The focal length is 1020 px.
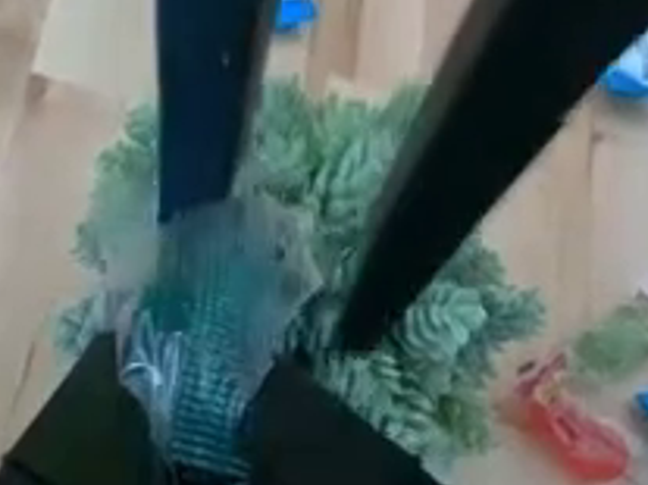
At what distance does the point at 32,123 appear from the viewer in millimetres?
413

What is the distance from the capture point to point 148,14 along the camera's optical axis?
45.5cm

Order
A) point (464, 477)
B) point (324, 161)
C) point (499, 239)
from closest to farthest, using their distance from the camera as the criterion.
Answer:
point (324, 161)
point (464, 477)
point (499, 239)

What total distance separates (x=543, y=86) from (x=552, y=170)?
411 mm

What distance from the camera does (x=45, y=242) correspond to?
39.7cm

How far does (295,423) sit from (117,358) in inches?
0.86

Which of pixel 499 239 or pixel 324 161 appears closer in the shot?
pixel 324 161

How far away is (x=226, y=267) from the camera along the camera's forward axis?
0.106 m

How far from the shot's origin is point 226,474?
0.288ft

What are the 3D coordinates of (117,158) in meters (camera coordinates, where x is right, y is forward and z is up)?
(-0.067, 0.323, 0.027)

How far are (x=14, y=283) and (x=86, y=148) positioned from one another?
0.068 m

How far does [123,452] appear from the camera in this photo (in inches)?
3.01

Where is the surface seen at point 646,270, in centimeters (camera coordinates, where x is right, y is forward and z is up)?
(14.0, 50.4, -1.2)

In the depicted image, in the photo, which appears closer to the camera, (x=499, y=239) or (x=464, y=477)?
(x=464, y=477)

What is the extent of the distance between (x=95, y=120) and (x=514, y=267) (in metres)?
0.196

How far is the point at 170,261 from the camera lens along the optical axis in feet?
0.351

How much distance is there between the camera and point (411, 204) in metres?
0.111

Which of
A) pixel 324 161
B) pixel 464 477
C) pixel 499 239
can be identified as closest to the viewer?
pixel 324 161

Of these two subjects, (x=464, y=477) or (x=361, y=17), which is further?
(x=361, y=17)

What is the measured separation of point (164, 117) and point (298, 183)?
190mm

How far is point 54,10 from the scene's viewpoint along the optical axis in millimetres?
437

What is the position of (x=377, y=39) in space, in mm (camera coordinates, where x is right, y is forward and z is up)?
(22, 498, 97)

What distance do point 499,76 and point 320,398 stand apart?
3.7cm
